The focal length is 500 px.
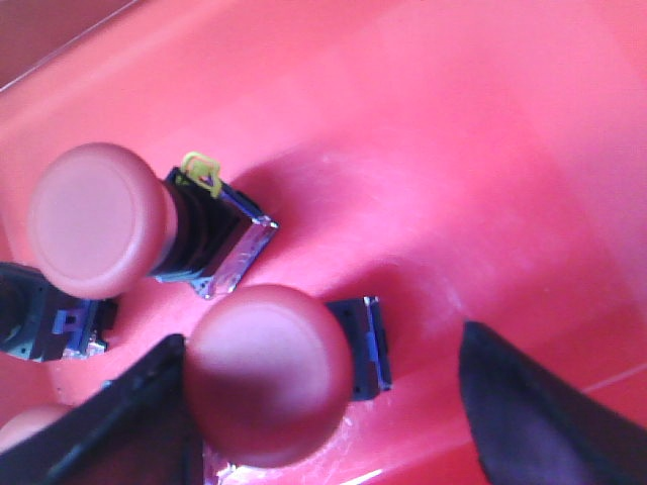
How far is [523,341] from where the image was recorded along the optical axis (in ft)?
0.539

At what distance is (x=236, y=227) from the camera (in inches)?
6.27

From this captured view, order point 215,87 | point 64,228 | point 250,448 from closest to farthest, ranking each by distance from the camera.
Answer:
point 250,448
point 64,228
point 215,87

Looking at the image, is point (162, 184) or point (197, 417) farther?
point (162, 184)

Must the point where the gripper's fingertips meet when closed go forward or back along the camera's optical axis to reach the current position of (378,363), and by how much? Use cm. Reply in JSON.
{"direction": "forward", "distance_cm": 3.1}

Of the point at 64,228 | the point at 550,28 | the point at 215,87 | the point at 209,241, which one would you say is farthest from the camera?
the point at 215,87

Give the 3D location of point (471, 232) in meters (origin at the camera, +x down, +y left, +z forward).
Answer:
(0.001, -0.052, 0.173)

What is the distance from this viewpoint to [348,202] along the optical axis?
185 mm

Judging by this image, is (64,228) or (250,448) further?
(64,228)

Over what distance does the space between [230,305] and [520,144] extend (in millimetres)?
119

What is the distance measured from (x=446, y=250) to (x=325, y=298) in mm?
47

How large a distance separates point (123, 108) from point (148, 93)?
0.041 ft

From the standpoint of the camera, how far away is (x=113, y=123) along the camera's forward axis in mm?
215

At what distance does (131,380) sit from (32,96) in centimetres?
18.7

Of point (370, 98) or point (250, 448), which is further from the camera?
point (370, 98)

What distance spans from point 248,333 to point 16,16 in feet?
0.585

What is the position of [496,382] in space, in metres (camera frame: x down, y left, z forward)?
(0.029, -0.034, 0.097)

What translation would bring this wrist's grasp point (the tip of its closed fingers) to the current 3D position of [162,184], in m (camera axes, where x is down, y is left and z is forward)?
(-0.044, 0.043, 0.010)

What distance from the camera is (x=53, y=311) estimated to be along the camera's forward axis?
6.68 inches

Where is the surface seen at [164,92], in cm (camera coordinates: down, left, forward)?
(-5.8, 6.6, 21.1)

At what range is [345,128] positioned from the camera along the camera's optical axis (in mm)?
190

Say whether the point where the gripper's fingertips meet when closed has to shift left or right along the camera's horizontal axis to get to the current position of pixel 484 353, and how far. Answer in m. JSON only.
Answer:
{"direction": "right", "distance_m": 0.030}

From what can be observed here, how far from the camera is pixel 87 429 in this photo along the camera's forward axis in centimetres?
7.7

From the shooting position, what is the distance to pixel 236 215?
0.158m

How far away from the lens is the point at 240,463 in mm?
103

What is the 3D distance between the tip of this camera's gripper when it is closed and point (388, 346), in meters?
0.062
